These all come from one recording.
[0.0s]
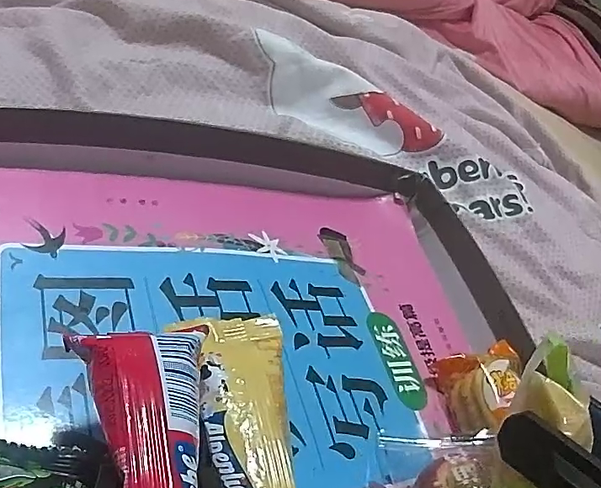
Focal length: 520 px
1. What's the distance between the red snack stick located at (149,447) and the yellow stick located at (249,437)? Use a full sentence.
distance from the red snack stick located at (149,447) to the yellow stick located at (249,437) is roughly 5.0 centimeters
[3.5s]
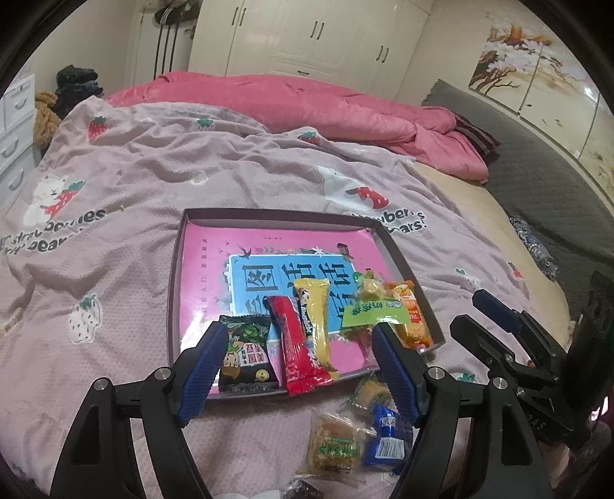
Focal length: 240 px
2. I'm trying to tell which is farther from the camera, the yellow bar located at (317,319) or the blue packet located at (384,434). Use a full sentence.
Measured from the camera, the farther of the yellow bar located at (317,319) and the blue packet located at (384,434) is the yellow bar.
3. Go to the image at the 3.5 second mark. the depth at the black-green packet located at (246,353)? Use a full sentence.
The camera's distance to the black-green packet located at (246,353) comes out to 18.9 centimeters.
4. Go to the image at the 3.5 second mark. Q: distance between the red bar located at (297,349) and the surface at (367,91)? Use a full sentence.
The distance from the red bar located at (297,349) to the surface at (367,91) is 297.7 centimeters.
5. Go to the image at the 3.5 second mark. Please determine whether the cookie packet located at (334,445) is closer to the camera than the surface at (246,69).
Yes
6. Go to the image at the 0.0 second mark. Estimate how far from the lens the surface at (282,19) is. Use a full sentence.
By my estimate, the surface at (282,19) is 42.8 centimeters from the camera.
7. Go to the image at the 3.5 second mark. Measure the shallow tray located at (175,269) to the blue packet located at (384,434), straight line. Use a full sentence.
Measured in 3D, the distance from the shallow tray located at (175,269) to the blue packet located at (384,434) is 25.8 centimeters.
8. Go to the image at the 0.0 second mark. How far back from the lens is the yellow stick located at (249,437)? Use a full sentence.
The camera sees the yellow stick located at (249,437) at a depth of 14.1 centimeters.
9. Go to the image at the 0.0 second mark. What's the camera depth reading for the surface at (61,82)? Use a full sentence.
The camera sees the surface at (61,82) at a depth of 26.2 centimeters.
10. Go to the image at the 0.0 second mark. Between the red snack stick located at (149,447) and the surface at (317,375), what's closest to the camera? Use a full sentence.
Out of the red snack stick located at (149,447) and the surface at (317,375), closest to the camera is the red snack stick located at (149,447).
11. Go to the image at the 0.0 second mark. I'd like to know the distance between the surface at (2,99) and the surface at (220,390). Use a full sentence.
Going straight from the surface at (2,99) to the surface at (220,390) covers 20.3 centimeters.
